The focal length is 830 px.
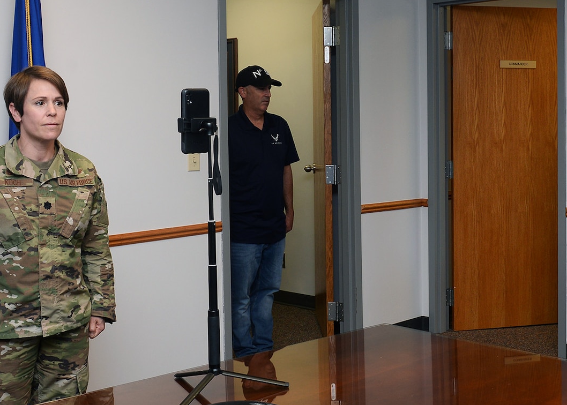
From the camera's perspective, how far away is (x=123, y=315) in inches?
148

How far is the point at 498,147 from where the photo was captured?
5.14 metres

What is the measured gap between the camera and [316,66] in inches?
192

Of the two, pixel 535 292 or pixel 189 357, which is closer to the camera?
pixel 189 357

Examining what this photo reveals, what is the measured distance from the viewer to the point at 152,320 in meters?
3.88

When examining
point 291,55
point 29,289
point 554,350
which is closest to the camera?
point 29,289

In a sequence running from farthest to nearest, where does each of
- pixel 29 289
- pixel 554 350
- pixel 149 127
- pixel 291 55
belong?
pixel 291 55, pixel 554 350, pixel 149 127, pixel 29 289

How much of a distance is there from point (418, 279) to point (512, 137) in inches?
42.5

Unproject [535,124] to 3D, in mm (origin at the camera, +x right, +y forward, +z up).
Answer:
(1618, 5231, 500)

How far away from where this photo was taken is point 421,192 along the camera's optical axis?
5157 mm

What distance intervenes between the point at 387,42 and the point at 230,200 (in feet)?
4.82

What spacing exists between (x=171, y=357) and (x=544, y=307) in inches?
103

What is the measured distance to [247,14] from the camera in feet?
19.6

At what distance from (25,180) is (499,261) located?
3.42 metres

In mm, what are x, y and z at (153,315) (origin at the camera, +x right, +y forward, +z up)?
(-595, 3884, -520)

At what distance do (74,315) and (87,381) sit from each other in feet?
0.77

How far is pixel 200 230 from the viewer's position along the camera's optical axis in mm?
4031

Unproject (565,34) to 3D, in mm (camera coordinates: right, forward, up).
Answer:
(1526, 4400, 914)

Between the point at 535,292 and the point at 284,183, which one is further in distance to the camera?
the point at 535,292

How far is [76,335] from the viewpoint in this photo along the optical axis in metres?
2.73

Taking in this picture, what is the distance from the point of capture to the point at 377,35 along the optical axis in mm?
4858

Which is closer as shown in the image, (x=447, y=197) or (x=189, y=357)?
(x=189, y=357)

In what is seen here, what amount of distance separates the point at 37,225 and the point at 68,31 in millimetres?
1227
